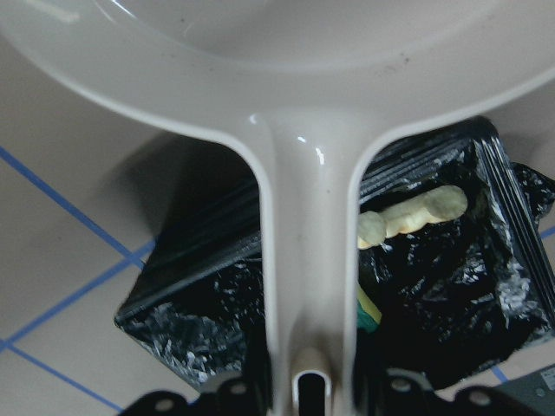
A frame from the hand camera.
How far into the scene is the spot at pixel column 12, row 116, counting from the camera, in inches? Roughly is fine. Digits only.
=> 13
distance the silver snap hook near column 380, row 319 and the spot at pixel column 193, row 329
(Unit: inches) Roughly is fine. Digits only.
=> Not in frame
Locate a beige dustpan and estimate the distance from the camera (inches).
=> column 303, row 261, 6 in
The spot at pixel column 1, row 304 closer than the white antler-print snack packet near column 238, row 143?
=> White antler-print snack packet not found
